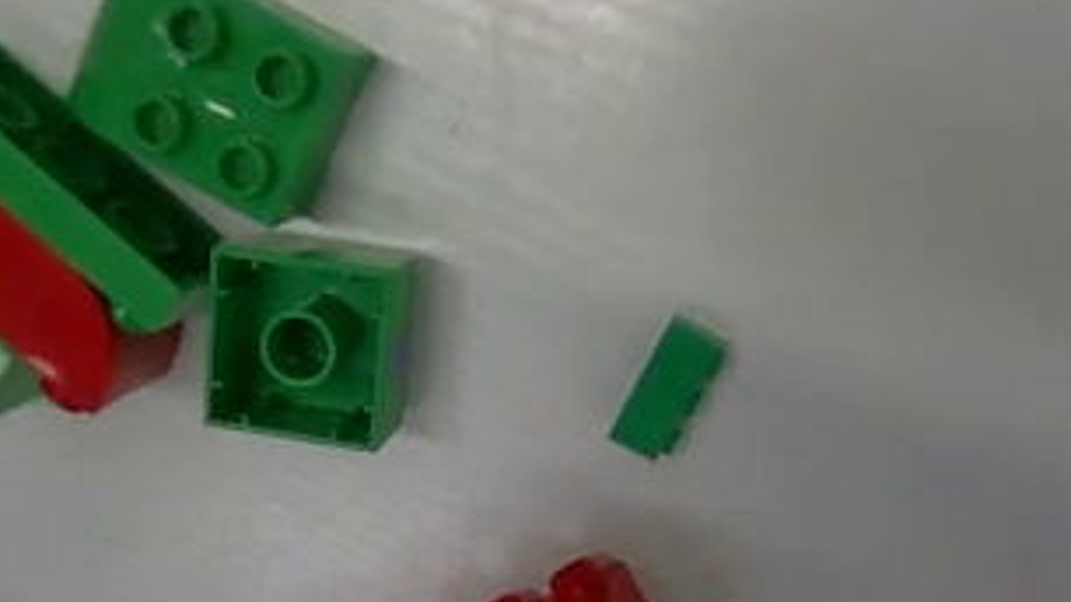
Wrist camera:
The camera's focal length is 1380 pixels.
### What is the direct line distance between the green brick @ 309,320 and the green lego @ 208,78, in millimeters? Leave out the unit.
42

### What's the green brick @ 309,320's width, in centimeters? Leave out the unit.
3.4

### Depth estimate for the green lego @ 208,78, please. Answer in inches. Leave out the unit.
8.8

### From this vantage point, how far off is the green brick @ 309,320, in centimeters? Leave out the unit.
23.0

